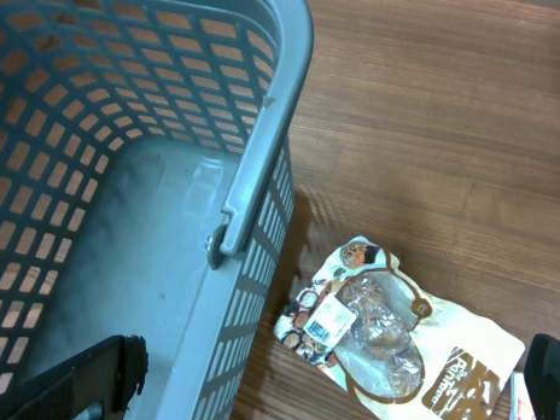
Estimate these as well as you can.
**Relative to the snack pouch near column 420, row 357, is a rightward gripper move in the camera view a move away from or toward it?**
toward

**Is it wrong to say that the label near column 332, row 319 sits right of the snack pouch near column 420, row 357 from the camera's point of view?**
yes

